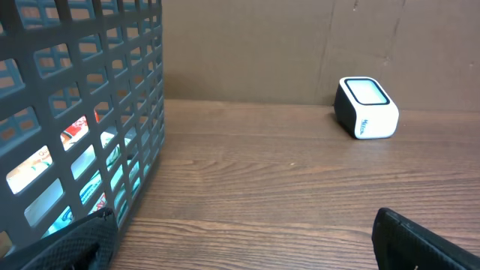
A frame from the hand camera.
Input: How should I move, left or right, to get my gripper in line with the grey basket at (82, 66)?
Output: Left
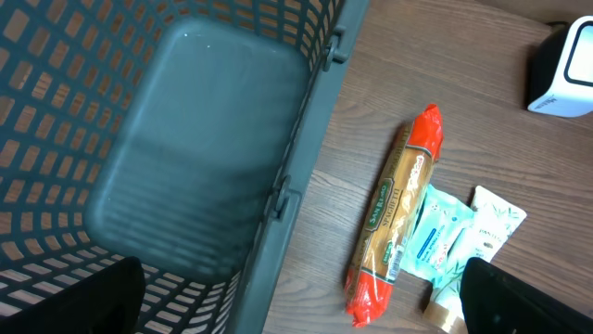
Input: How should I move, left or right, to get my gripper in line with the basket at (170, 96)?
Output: Left
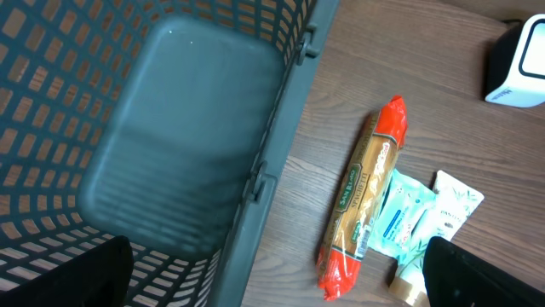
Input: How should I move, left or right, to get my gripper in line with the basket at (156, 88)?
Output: Left
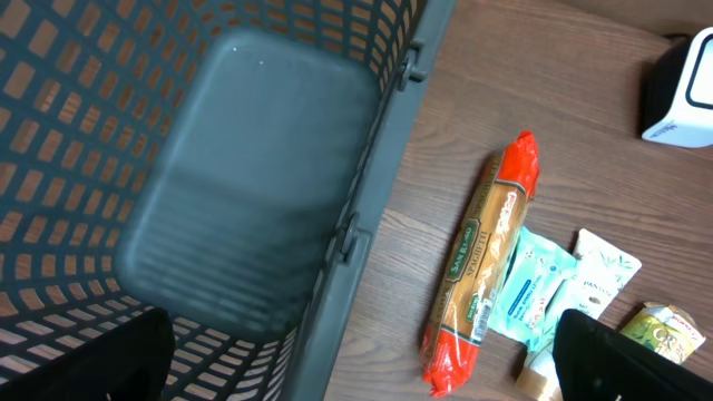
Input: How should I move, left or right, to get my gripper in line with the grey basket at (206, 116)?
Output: Left
